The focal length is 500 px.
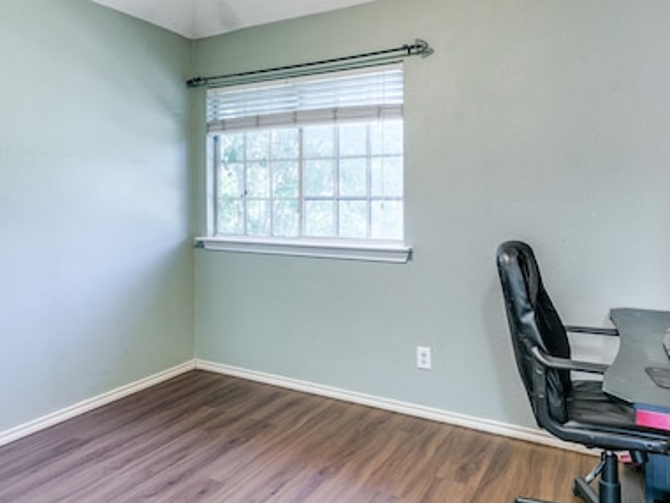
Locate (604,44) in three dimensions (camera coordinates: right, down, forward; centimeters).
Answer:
(125, -98, 242)

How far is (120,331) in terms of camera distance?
3073 millimetres

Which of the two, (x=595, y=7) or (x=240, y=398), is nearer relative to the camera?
(x=595, y=7)

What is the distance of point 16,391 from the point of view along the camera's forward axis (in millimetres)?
2507

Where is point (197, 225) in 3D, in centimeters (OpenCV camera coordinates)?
(-101, -19, 357)

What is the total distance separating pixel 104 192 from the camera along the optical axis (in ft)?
9.50

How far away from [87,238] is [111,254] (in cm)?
20

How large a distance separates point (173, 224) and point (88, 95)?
1.03 metres

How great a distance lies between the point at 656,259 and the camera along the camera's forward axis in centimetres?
243

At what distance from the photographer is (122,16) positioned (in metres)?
2.87

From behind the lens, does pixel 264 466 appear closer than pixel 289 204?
Yes

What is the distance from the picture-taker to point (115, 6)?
280 centimetres

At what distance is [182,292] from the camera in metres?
3.53

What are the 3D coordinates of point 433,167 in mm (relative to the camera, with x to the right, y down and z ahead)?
(531, -472, 2816)

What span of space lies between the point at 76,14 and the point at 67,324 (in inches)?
68.8

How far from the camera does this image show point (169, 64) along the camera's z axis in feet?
10.7

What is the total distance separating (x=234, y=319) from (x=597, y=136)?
2.41 meters

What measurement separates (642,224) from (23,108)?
3069 millimetres

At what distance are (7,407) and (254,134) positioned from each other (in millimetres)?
2144

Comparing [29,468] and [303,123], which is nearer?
[29,468]

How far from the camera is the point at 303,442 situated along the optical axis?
263cm
